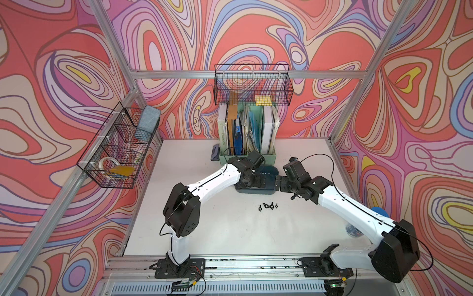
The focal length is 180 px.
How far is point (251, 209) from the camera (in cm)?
91.9
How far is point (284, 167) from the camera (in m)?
0.659
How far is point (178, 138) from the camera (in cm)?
125.7
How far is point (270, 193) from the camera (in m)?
0.971
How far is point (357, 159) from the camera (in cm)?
101.1
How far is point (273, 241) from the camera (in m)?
0.826
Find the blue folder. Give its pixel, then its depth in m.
(238, 138), 0.978 m
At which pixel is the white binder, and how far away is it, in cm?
(267, 121), 93.8 cm
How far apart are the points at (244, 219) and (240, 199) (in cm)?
11.2
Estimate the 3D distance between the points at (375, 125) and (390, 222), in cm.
60.9
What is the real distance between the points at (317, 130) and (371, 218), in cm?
86.4
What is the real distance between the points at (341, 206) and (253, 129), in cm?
54.8
